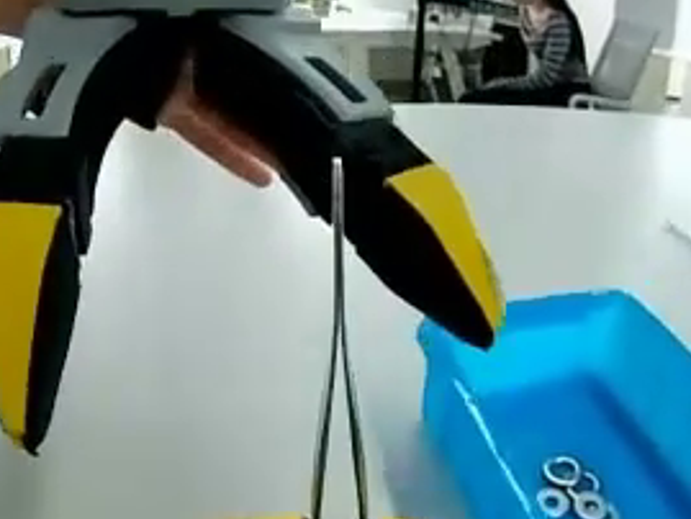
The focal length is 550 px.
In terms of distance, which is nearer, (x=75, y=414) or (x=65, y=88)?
(x=65, y=88)

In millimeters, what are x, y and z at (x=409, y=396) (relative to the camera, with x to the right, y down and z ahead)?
(32, 69, 266)

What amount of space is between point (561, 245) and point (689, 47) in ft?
16.764

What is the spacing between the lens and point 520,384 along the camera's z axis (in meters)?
0.260

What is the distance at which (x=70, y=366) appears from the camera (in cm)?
27.4

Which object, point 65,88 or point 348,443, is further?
point 348,443

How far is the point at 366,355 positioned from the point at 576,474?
0.129 meters

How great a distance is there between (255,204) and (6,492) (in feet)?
1.068

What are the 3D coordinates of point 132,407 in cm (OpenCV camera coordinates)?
(-10.7, 7.4, 25.1)

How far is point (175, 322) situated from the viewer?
314 mm

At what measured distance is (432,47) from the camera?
2.199 meters

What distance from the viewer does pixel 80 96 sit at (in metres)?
0.124

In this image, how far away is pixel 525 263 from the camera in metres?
0.388

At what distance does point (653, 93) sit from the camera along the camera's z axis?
143.79 inches

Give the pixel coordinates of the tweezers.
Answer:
(340, 355)

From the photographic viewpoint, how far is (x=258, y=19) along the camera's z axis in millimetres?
166

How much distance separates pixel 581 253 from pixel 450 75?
6.906 ft

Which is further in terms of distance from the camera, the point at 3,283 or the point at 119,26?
the point at 119,26
